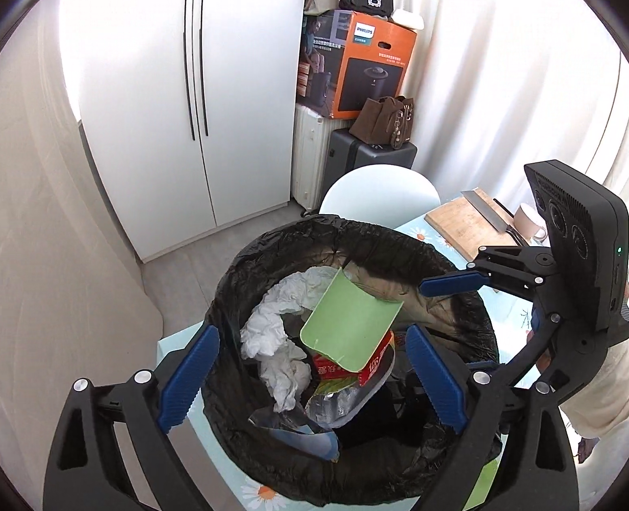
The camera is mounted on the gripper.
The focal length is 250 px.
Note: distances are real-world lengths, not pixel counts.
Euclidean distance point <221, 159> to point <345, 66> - 72.1cm
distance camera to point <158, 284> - 116.5cm
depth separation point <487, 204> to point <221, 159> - 47.5cm
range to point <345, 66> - 80.1cm
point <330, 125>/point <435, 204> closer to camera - point <435, 204>
